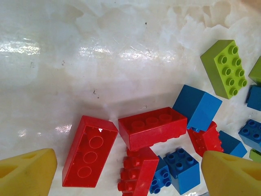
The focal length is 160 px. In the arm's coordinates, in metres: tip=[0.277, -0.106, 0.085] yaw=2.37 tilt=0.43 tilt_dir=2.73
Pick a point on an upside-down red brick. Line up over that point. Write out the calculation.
Upside-down red brick: pixel (90, 151)
Going straight down, the gripper lands at: (100, 115)
Gap right in the picture ~ -0.015 m
Gap up in the picture ~ -0.027 m
Picture right, in the arm's axes = (cos(yaw), sin(yaw)) = (cos(2.37), sin(2.37)) = (-0.717, 0.697)
Picture up, in the arm's axes = (-sin(yaw), cos(yaw)) = (-0.697, -0.717)
Move = gap right * picture right + gap up * picture up = -0.015 * (-0.717, 0.697) + (-0.027) * (-0.697, -0.717) = (0.030, 0.009) m
Goal = tip + move = (0.277, -0.106) + (0.030, 0.009) = (0.307, -0.097) m
Distance to move = sqrt(0.030**2 + 0.009**2) = 0.031 m
Already lined up (within 0.02 m)? 0.031 >= 0.02, so no
